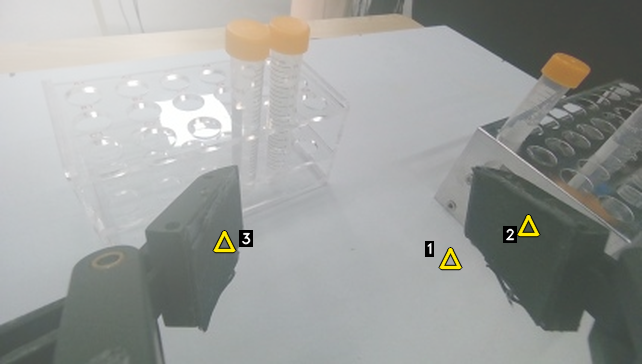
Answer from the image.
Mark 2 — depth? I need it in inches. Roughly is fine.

about 3 inches

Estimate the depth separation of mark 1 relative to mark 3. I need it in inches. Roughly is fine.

about 6 inches

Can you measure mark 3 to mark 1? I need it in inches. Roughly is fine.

about 8 inches

